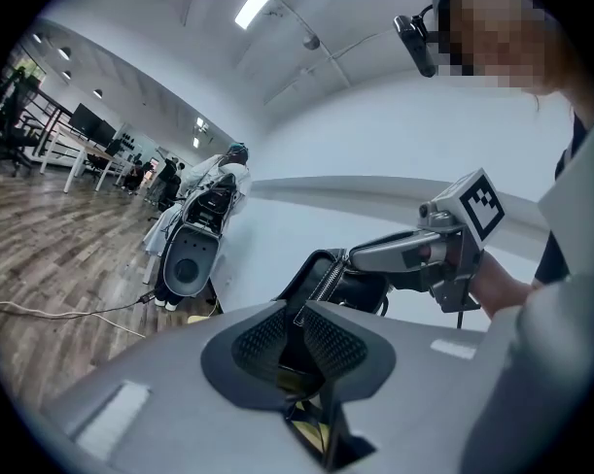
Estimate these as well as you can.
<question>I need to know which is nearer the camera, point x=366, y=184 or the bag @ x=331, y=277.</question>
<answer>bag @ x=331, y=277</answer>
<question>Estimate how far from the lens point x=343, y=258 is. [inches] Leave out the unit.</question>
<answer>7.2</answer>
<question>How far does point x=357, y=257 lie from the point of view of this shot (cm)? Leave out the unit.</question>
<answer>17.1</answer>
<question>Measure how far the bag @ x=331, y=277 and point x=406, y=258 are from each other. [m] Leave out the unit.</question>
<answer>0.089</answer>
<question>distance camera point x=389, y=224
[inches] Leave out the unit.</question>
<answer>27.3</answer>
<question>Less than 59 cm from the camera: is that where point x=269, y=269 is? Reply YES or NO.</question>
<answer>NO.</answer>
